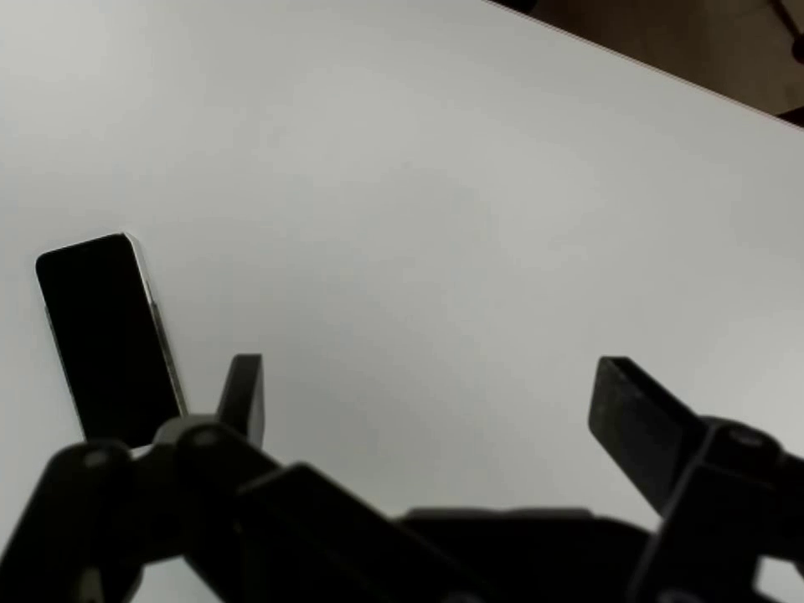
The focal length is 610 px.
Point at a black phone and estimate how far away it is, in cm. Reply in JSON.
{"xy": [102, 311], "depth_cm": 42.5}
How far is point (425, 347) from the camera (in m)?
0.423
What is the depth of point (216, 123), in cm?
41.9
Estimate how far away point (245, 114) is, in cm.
41.8
